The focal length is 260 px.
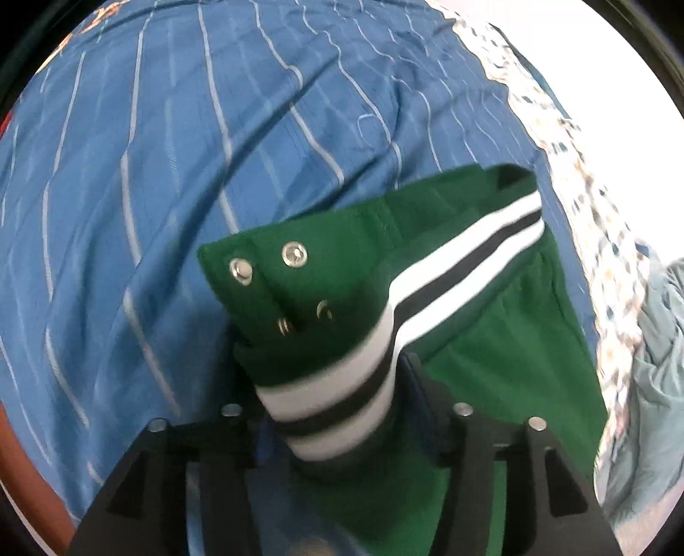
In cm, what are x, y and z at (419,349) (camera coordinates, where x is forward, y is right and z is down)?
(11.4, 3.5, 2.7)

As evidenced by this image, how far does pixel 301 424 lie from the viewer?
80 millimetres

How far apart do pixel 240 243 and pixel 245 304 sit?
21 mm

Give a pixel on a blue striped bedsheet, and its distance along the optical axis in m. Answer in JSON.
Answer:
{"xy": [192, 149], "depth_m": 0.089}

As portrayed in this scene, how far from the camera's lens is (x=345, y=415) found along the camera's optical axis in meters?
0.083

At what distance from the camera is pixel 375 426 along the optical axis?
91mm

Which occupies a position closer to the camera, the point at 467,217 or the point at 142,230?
the point at 142,230

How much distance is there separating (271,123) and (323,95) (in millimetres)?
45

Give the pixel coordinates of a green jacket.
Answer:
[505,367]

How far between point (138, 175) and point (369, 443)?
0.148 meters

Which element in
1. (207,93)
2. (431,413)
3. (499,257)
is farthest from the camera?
(499,257)

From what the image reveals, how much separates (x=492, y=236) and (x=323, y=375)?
0.117 metres

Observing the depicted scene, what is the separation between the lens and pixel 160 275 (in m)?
0.078

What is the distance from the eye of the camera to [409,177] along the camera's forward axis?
0.138 metres

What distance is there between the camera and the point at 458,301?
0.403 ft

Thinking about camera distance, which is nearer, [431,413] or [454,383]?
[431,413]

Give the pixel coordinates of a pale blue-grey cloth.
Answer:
(659,363)

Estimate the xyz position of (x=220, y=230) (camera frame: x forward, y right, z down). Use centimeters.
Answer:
(9.3, -4.8, -2.3)

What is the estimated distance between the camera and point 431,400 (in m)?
0.078

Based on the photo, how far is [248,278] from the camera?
0.272 ft
